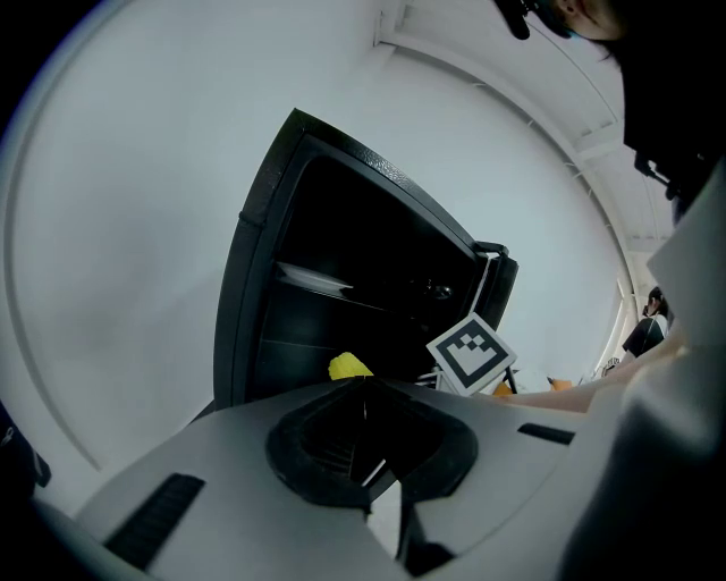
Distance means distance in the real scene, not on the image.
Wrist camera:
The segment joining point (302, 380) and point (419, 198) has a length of 58 cm.
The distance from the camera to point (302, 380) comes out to 50 cm.
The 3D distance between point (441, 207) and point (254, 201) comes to 22 cm.
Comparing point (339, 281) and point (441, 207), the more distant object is point (339, 281).
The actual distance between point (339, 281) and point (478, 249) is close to 29 cm.
